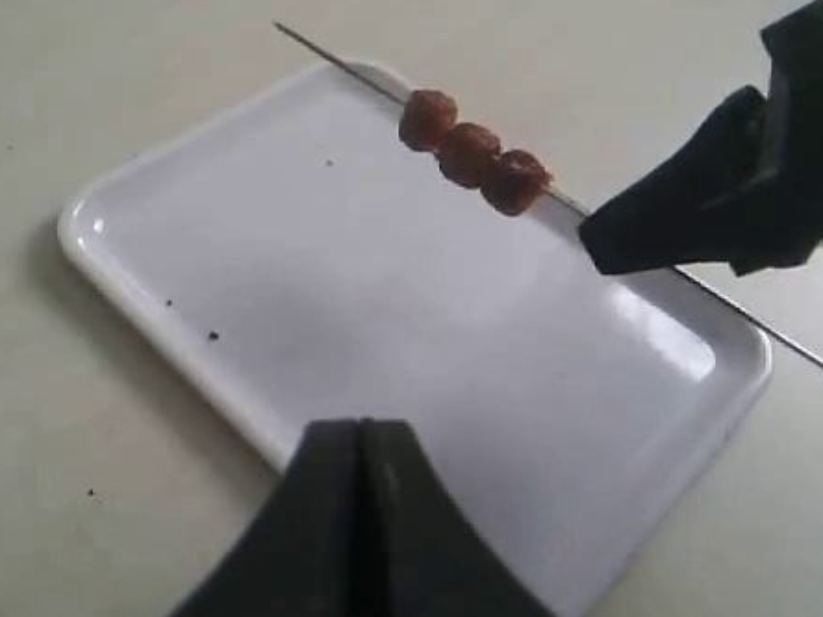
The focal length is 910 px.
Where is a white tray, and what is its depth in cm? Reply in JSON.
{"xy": [568, 395], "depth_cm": 36.3}
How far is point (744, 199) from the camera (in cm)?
26.0
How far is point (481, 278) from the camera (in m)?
0.400
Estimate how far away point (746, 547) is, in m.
0.328
